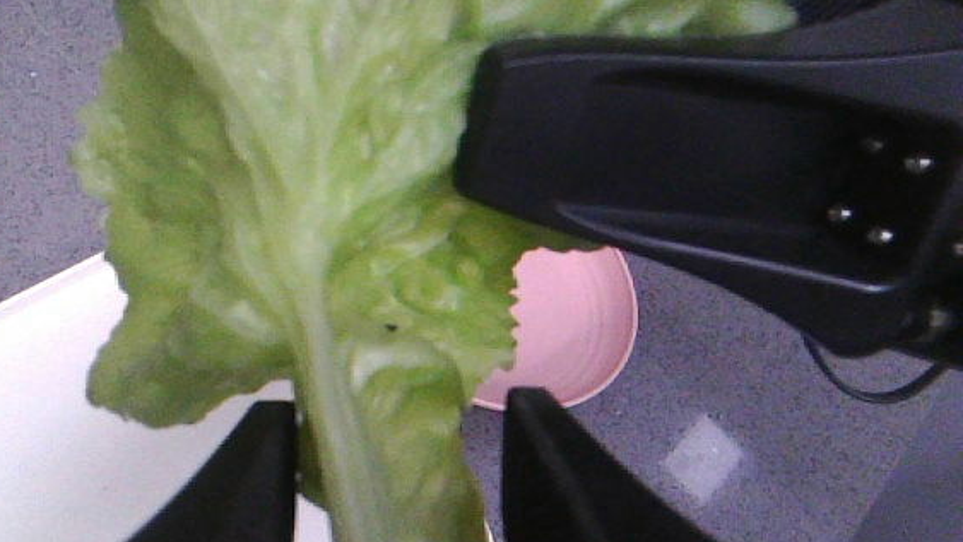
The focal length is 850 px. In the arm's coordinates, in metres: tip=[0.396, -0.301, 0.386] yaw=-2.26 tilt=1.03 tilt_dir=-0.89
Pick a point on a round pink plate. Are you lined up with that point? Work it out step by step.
Round pink plate: at (573, 312)
Going straight down, the gripper lands at: (397, 451)
Error right in the picture ~ 0.226 m
Error up in the picture ~ 0.233 m
Picture right, in the arm's axes = (cos(yaw), sin(yaw)) = (cos(-2.26), sin(-2.26)) = (-0.636, -0.772)
Picture up, in the arm's axes = (-sin(yaw), cos(yaw)) = (0.772, -0.636)
Move = error right * picture right + error up * picture up = 0.226 * (-0.636, -0.772) + 0.233 * (0.772, -0.636) = (0.036, -0.323) m
Goal = tip + move = (0.396, -0.301) + (0.036, -0.323) = (0.432, -0.624) m
Length of the move = sqrt(0.036**2 + (-0.323)**2) = 0.325 m
Lined up (within 0.02 m)? 0.325 >= 0.02, so no
